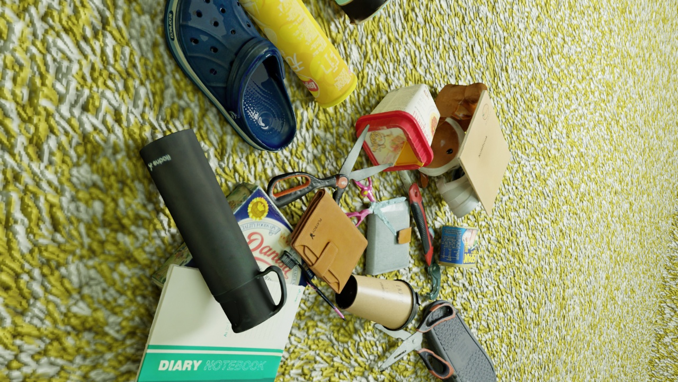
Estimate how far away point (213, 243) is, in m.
0.550
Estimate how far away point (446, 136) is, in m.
0.847
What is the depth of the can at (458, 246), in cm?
100.6
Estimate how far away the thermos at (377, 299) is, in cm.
84.8
